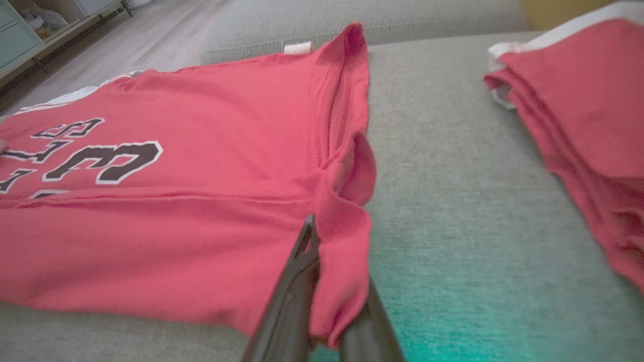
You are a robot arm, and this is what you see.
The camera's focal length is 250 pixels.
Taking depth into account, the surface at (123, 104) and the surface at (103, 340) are 212 millimetres apart.
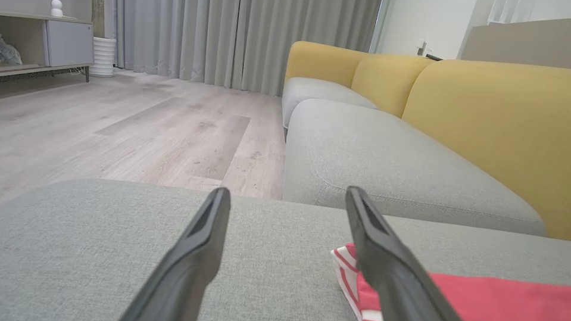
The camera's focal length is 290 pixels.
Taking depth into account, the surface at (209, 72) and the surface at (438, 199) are 3355 millimetres apart.
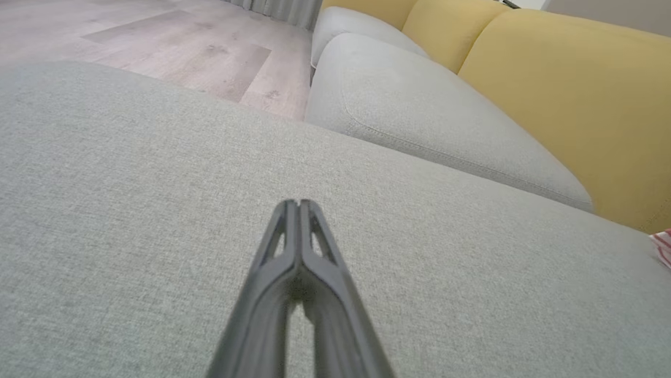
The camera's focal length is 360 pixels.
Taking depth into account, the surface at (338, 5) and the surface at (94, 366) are 2896 millimetres apart.
